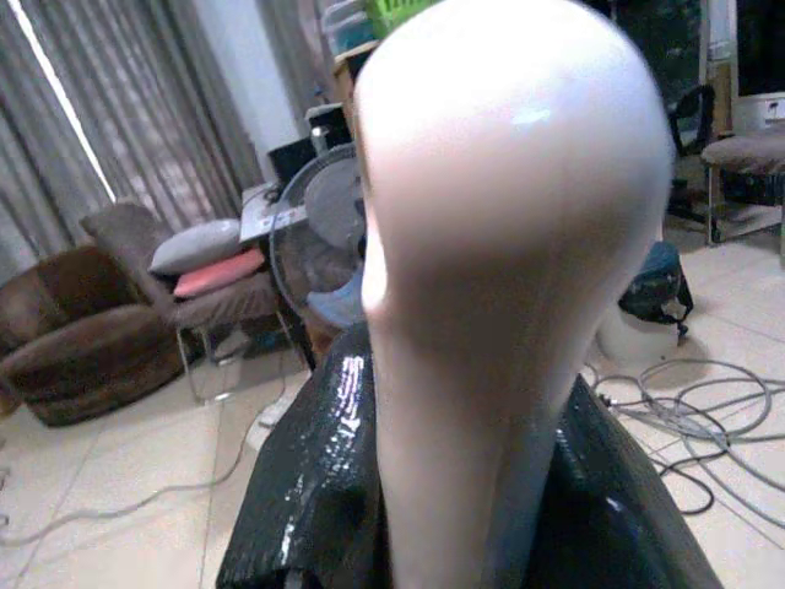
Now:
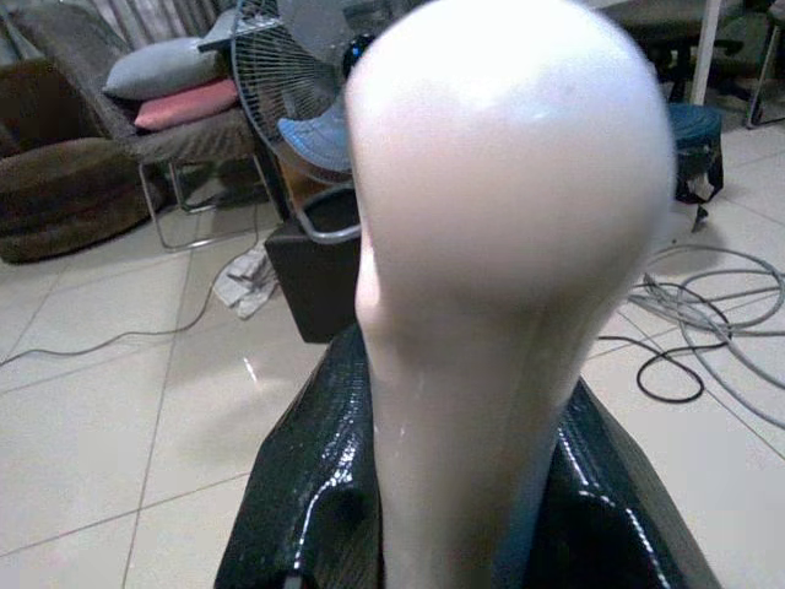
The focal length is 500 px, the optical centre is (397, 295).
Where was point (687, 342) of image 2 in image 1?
[691, 454]
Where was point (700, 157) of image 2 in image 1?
[666, 286]
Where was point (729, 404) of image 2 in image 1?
[738, 510]
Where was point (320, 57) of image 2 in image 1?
[339, 243]
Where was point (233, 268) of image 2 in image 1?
[264, 416]
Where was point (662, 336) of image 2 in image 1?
[667, 449]
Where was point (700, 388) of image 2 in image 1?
[711, 497]
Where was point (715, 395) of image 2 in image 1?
[725, 503]
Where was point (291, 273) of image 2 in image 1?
hidden
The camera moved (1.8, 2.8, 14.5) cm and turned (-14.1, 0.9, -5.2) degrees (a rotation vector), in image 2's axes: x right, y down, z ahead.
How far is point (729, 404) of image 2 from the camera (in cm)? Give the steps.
In image 1: (738, 510)
Lens distortion: small
With the camera's turn undone = (738, 510) rotated by (14.1, -0.9, 5.2) degrees = (688, 401)
Shift in x = 688 - 729 = -41 px
Pixels from centre = 688 - 397 = 291 px
Depth = (focal length * move right - pixels from centre * move ahead) / shift = (500 * 1.8 - 291 * 14.5) / (-41) = (900 - 4219.5) / (-41) = -3319.5 / (-41) = 81.0 cm
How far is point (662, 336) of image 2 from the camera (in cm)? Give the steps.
In image 1: (667, 449)
Lens distortion: small
With the camera's turn undone = (667, 449) rotated by (14.1, -0.9, 5.2) degrees = (635, 343)
Shift in x = 635 - 662 = -27 px
Pixels from centre = 635 - 397 = 238 px
Depth = (focal length * move right - pixels from centre * move ahead) / shift = (500 * 1.8 - 238 * 14.5) / (-27) = (900 - 3451) / (-27) = -2551 / (-27) = 94.5 cm
